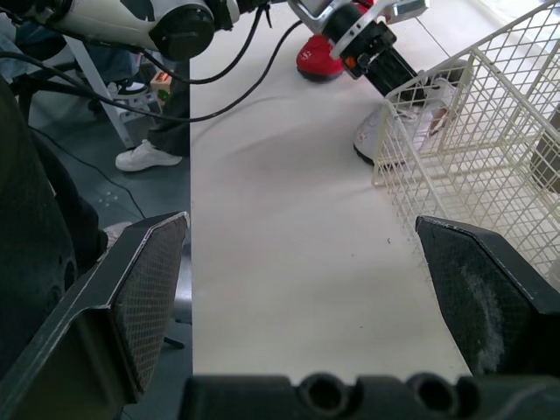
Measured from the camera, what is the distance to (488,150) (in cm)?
37.6

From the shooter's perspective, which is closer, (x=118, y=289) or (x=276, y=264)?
(x=118, y=289)

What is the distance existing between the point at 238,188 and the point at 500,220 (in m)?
0.27

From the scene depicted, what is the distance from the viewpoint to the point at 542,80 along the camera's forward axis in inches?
11.35

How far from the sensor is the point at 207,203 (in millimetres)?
377

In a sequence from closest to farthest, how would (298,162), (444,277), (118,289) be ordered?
(118,289), (444,277), (298,162)

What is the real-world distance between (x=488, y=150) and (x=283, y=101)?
25.6cm

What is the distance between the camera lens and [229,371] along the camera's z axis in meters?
0.28

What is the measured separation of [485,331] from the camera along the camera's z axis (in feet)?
0.23

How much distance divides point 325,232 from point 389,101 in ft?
0.45

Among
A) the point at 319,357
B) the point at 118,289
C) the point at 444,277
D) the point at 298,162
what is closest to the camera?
the point at 118,289

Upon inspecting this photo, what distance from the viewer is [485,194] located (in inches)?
14.06

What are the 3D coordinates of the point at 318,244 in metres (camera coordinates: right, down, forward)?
(0.037, 0.036, 0.336)

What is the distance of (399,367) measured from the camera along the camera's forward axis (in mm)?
266

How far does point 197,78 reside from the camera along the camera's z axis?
1.656 feet

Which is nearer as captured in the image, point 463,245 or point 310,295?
point 463,245

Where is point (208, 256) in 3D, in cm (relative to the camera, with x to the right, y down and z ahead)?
(-7.0, 4.8, 33.8)

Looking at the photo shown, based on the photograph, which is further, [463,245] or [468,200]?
[468,200]

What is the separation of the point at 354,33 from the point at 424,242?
0.33 m

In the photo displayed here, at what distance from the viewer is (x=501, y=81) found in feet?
0.81

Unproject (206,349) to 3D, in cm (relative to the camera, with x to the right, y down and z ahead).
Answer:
(-6.2, 12.0, 28.7)

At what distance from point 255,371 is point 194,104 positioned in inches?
13.98

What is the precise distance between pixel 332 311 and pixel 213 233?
5.62 inches
